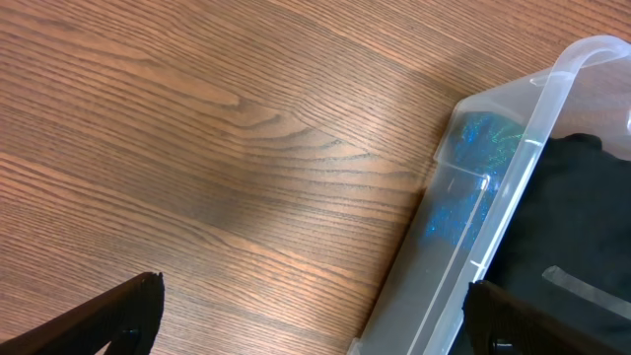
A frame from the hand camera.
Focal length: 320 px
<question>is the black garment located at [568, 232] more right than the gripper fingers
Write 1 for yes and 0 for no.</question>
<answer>1</answer>
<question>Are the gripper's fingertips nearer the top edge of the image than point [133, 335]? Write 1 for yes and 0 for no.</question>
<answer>1.</answer>
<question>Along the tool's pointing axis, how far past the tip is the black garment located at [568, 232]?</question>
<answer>The black garment located at [568, 232] lies ahead of the gripper tips, along the gripper axis, by 16.7 cm.</answer>
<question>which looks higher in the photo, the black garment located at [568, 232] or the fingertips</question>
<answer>In the photo, the black garment located at [568, 232] appears higher than the fingertips.</answer>
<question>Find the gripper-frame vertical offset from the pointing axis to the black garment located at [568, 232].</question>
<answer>The up/down move of the end effector in its own frame that lines it up with the black garment located at [568, 232] is 9.7 cm down.</answer>
